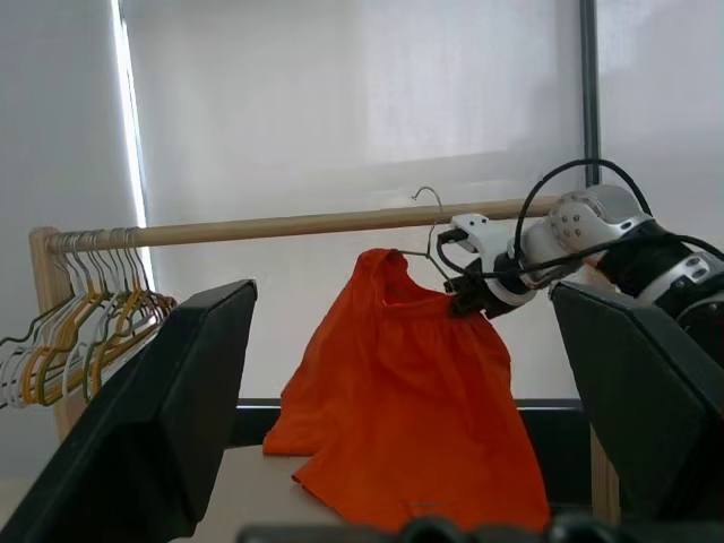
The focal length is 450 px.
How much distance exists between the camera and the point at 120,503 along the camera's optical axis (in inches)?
2.38

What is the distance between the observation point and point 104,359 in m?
0.607

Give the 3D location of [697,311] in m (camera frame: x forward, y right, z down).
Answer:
(0.305, 0.229, 0.029)

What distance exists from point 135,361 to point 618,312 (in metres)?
0.082

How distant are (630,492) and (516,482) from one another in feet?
1.612

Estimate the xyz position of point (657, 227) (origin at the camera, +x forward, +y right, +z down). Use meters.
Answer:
(0.354, 0.235, -0.033)

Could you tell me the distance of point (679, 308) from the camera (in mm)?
319

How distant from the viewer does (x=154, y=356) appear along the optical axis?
0.226 feet

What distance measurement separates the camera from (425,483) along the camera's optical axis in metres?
0.526

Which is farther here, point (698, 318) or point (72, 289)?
point (72, 289)

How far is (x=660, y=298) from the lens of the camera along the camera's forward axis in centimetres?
32.3

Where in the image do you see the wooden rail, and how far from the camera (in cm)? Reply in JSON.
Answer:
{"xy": [294, 225], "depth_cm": 69.6}

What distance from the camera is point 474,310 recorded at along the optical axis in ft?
1.723

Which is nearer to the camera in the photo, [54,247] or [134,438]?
[134,438]

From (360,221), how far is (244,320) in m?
0.581

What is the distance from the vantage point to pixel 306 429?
63.6 centimetres

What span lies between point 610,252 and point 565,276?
2.94 inches

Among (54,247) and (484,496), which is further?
(54,247)
